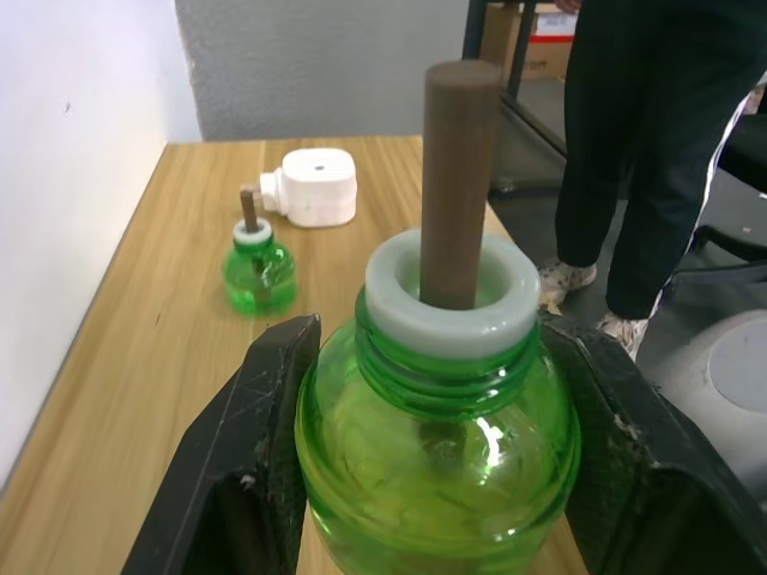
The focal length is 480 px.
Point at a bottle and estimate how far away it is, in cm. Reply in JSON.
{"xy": [438, 431], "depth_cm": 6.4}
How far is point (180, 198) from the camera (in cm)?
39.2
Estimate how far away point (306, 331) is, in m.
0.081
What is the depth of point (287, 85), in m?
0.642
